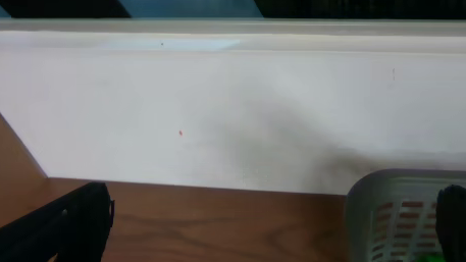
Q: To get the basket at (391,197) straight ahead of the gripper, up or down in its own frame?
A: down
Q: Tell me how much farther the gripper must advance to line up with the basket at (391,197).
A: about 234 millimeters
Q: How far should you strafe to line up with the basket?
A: 143 millimeters right
